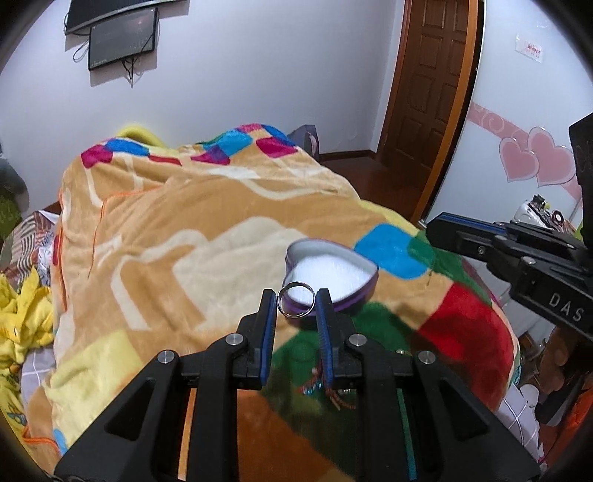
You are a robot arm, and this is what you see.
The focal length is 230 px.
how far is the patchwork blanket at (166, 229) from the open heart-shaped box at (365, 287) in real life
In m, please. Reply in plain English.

Close to 0.257 meters.

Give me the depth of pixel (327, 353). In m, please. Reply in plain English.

About 0.076 meters from the camera.

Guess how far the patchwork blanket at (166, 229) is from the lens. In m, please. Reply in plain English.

0.273 meters.

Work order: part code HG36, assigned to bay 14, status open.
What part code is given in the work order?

The part code is HG36.

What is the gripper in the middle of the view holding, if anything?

A thin metal ring

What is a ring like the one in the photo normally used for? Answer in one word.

Jewelry

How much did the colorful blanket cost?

Can't tell from the photo

